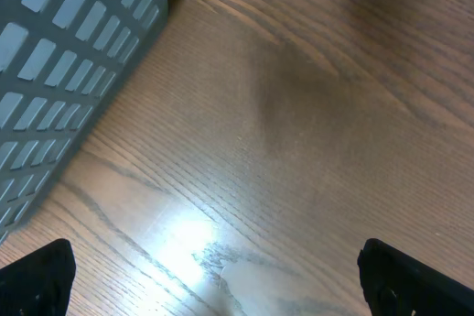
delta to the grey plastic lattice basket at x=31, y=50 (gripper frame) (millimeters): left by 99, up by 51, forward by 99
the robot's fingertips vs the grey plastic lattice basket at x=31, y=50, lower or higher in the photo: lower
